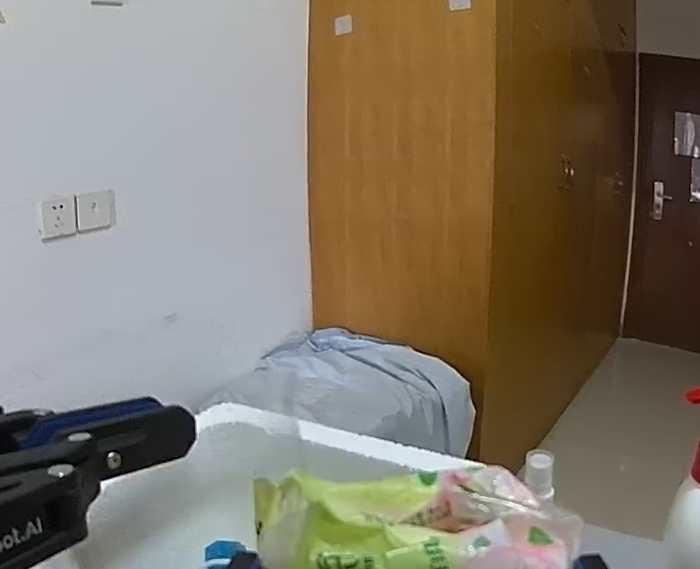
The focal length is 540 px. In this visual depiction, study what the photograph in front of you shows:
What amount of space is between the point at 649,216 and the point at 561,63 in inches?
79.40

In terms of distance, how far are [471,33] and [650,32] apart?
270.4 centimetres

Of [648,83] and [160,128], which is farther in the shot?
[648,83]

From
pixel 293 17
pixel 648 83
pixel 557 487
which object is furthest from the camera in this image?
pixel 648 83

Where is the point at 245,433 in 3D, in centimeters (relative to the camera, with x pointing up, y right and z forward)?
(-8.2, -6.0, 29.3)

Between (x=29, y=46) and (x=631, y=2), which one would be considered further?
(x=631, y=2)

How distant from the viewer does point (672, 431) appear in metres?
2.063

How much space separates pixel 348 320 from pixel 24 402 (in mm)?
972

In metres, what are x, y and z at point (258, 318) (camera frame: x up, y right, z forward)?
(-0.090, -0.260, 1.528)

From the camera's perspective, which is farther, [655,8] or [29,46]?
[655,8]

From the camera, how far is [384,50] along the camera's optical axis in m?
1.416

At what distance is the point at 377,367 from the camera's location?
143.0 centimetres

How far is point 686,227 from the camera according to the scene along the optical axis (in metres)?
3.091

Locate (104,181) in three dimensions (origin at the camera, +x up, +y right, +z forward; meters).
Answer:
(0.255, -0.541, 1.102)

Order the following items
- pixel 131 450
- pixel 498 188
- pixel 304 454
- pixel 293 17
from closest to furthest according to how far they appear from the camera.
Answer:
pixel 131 450, pixel 304 454, pixel 498 188, pixel 293 17

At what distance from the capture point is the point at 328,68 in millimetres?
1534

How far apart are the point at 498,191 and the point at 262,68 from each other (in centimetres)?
73.2

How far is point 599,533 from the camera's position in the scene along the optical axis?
1.287 ft

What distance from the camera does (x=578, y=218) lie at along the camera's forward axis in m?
2.070

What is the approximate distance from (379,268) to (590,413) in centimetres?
141.4

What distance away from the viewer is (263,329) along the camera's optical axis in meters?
1.550

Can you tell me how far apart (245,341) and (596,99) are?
73.55 inches

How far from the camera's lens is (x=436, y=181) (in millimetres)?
1393
